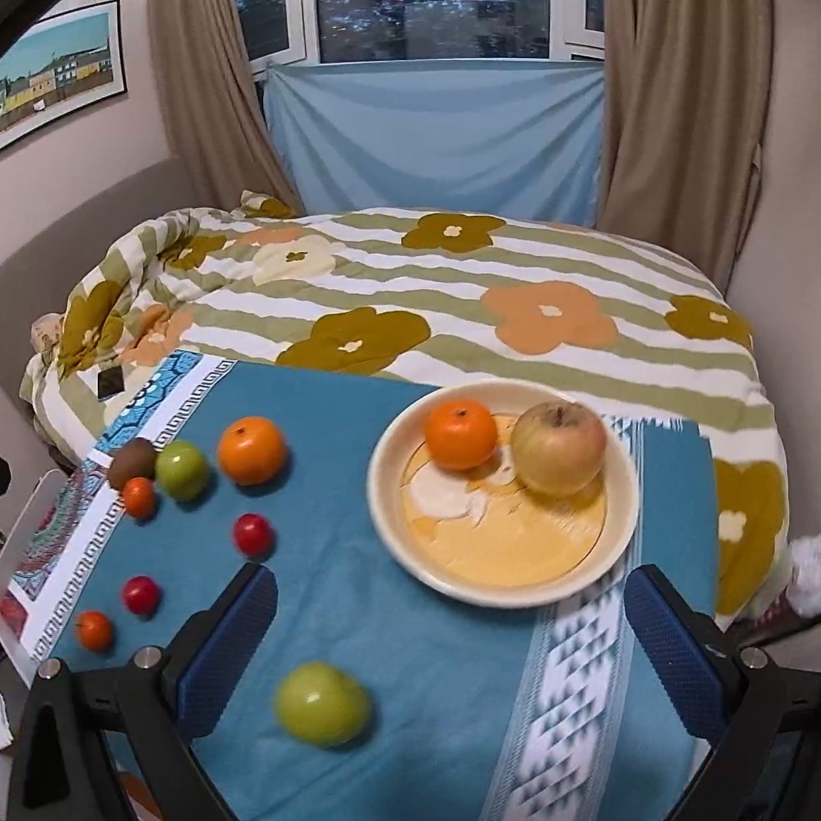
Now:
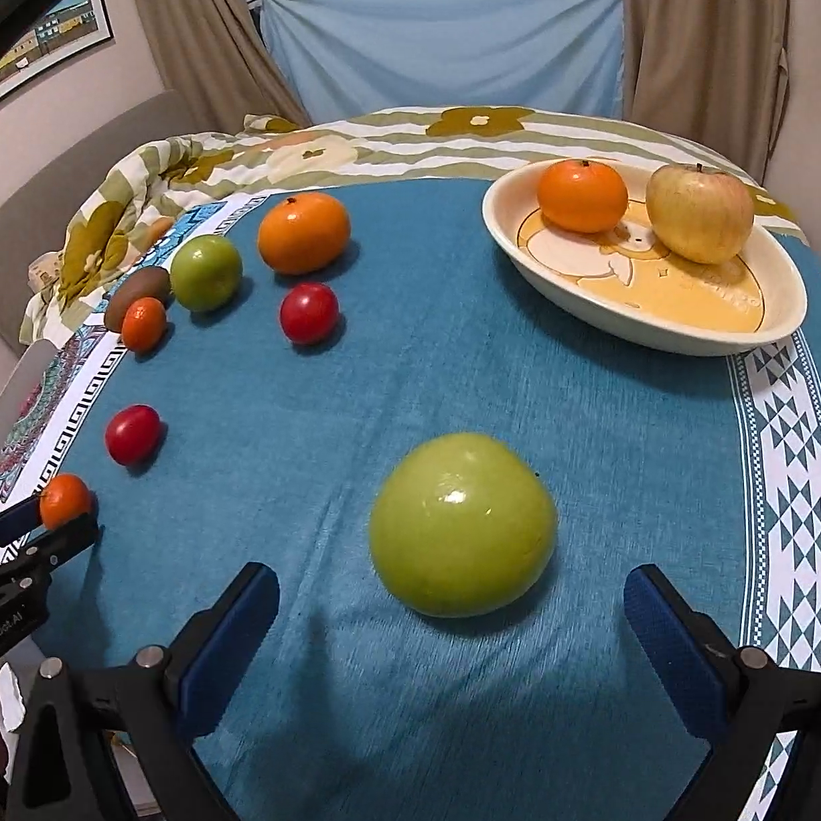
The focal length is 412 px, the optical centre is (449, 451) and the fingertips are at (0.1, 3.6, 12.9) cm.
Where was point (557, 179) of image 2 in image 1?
[438, 428]
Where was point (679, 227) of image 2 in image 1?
[530, 472]
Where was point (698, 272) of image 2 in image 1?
[549, 503]
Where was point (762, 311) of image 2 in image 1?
[596, 538]
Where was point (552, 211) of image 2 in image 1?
[433, 451]
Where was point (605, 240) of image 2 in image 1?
[474, 474]
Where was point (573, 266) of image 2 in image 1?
[438, 509]
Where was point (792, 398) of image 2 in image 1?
[597, 618]
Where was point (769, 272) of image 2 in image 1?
[615, 496]
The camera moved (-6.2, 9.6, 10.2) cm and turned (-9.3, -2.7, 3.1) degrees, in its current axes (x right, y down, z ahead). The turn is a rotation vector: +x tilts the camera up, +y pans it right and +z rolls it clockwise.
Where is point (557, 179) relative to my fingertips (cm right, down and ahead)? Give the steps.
Match in image 1: (438, 428)
Lens distortion: too large to triangulate
Depth by eye ≈ 19.9 cm
Right of the camera ≈ 6.4 cm
Down from the camera ≈ -16.1 cm
Offset = (right, down, depth) - fingertips = (6.4, -16.1, 19.9) - (0.1, 3.6, 12.9) = (6.3, -19.7, 7.0) cm
If I closed now, would that point be between the fingertips? no
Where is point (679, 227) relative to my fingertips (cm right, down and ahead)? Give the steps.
Match in image 1: (530, 472)
Lens distortion: too large to triangulate
Depth by eye ≈ 18.1 cm
Right of the camera ≈ 13.1 cm
Down from the camera ≈ -12.8 cm
Offset = (right, down, depth) - fingertips = (13.1, -12.8, 18.1) - (0.1, 3.6, 12.9) = (13.0, -16.4, 5.2) cm
If I closed now, would that point be between the fingertips? no
